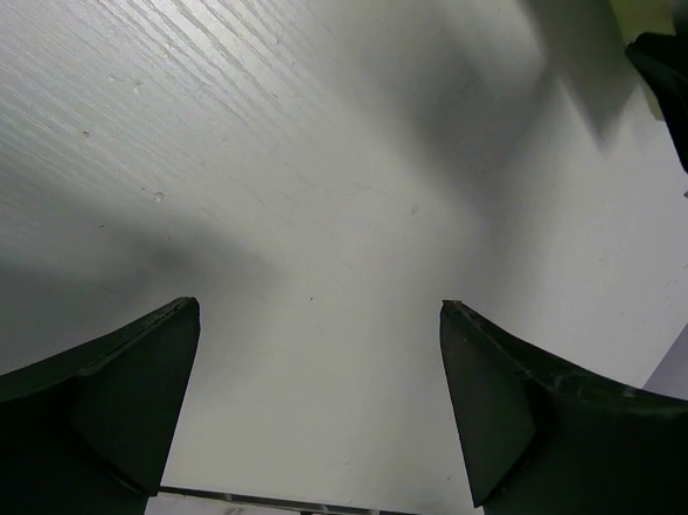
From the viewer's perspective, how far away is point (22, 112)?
14.4 cm

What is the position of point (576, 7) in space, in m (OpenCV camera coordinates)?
(0.140, -0.151, 0.277)

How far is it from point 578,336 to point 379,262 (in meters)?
0.319

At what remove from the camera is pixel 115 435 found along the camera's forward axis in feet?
0.305

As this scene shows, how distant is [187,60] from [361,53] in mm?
79

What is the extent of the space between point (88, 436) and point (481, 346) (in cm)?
8.4

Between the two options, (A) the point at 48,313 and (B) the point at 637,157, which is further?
(B) the point at 637,157

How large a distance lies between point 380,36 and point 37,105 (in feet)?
0.466

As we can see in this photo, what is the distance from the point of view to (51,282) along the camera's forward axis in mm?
169

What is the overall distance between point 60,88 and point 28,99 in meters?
0.010

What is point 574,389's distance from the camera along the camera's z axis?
3.00 inches

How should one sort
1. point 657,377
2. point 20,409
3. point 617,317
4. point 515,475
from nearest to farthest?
point 20,409 → point 515,475 → point 617,317 → point 657,377

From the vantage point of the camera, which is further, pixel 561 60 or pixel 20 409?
pixel 561 60

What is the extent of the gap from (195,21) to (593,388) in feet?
0.548

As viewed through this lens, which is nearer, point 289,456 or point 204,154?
point 204,154

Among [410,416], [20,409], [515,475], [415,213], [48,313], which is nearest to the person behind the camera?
[20,409]

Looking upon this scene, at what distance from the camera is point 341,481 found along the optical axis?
0.335m

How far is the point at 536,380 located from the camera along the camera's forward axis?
0.269 ft

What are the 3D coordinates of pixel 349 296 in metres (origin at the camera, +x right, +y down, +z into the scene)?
(0.003, 0.022, 0.263)

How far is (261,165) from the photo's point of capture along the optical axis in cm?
20.0

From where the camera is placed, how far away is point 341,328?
0.270 meters

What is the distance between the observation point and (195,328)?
14.7 cm

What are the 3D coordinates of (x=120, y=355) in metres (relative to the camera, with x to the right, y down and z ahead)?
(-0.047, 0.021, 0.095)
